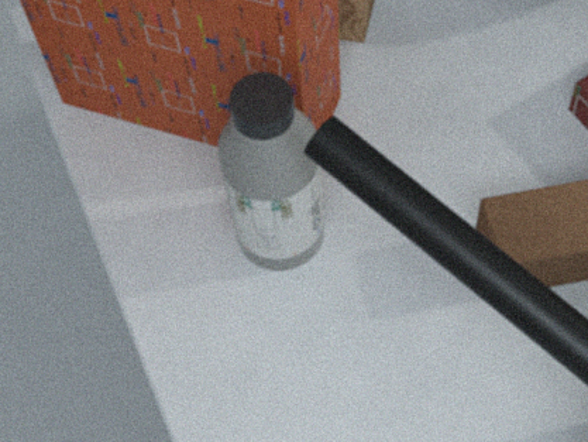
> Depth estimate for the box at <576, 228>, please. Use millimeters.
552 millimeters.
> Give the depth of the bottle at <271, 174> relative to the camera. Use millimeters.
510 millimeters.
> Depth estimate for the surface at <196, 174>, please. Use millimeters.
627 millimeters.
> what depth is the surface at <136, 407> at
Use millimeters.
1310 millimeters.
